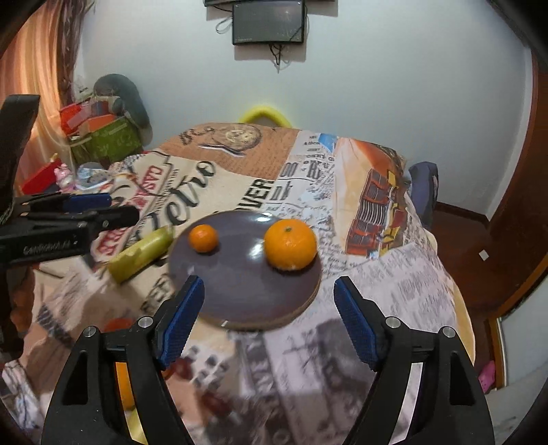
How far from the camera would you say the printed patchwork tablecloth seen at [394, 284] is (centimeters)? Number only.
23.7
What is the direct line distance between the printed patchwork tablecloth seen at [394, 284] and the spot at pixel [139, 336] (centimeters)? Number only.
28.1
What depth does the camera see the spot at pixel [184, 148] at (centimeters)? Number only.
47.8
I need to know if the spot at pixel [269, 78] is closer than 200 cm to the camera. Return a boolean.
True
